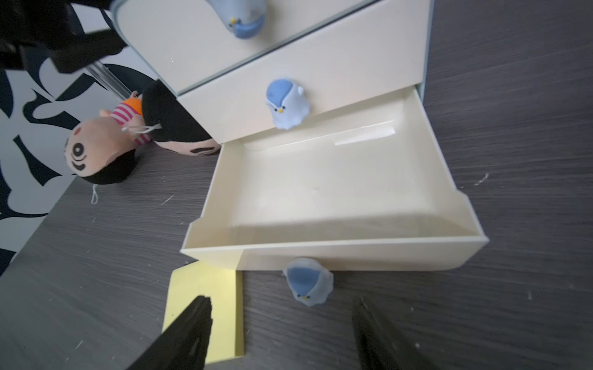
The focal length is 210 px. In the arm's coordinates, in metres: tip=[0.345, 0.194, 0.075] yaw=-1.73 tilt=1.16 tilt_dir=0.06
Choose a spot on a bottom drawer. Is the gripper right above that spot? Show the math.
Bottom drawer: at (353, 248)
Going straight down, the gripper lands at: (329, 320)
Offset right in the image ≈ 0.031 m
Offset up in the image ≈ 0.025 m
Image right, in the arm's axes = (cos(yaw), sin(yaw)) = (cos(-1.73), sin(-1.73)) = (-0.159, -0.987)
Image up, in the arm's axes = (-sin(yaw), cos(yaw)) = (0.987, -0.159)
Move = offset right × image right + offset up × image up = 0.031 × (-0.159, -0.987) + 0.025 × (0.987, -0.159) = (0.020, -0.035) m
Goal = tip + move = (0.345, 0.194) + (0.020, -0.035) = (0.365, 0.159) m
Distance to move = √(0.020² + (-0.035)²) = 0.040 m
Lined up (within 0.02 m)? 0.040 ≥ 0.02, so no
